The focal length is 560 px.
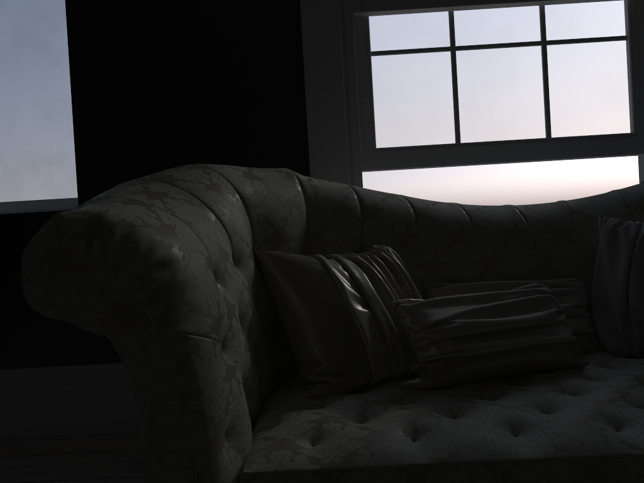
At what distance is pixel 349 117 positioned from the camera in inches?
102

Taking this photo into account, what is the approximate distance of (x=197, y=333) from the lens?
1.07 m

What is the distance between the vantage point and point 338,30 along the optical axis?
2.53 m

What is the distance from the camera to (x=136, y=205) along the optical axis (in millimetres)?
1196

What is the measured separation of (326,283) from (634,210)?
4.03ft

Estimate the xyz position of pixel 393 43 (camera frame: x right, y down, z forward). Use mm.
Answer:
(338, -993, 2641)

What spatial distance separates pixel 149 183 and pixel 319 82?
1.32m

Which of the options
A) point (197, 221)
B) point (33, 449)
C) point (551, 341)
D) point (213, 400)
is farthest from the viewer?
point (33, 449)

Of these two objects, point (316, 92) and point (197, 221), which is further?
point (316, 92)

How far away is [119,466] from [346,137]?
1692mm

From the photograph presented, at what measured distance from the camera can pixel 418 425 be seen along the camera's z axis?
1.20 m

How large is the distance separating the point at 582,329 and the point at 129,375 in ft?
4.51

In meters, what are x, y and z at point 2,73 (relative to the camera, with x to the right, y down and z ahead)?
(-1.74, -0.98, 3.04)

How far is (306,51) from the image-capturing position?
2.54 m

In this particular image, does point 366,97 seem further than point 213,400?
Yes

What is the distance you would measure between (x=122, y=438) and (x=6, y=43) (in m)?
2.20

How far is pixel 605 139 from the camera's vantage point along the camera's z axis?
8.56 ft

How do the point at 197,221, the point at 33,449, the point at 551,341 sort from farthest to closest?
the point at 33,449 > the point at 551,341 > the point at 197,221

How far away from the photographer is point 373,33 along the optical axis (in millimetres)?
2643

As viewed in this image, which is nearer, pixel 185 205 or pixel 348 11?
pixel 185 205

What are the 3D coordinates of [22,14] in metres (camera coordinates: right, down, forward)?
(-1.63, -1.30, 3.03)

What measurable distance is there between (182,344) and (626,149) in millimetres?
2393

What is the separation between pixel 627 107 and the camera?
104 inches
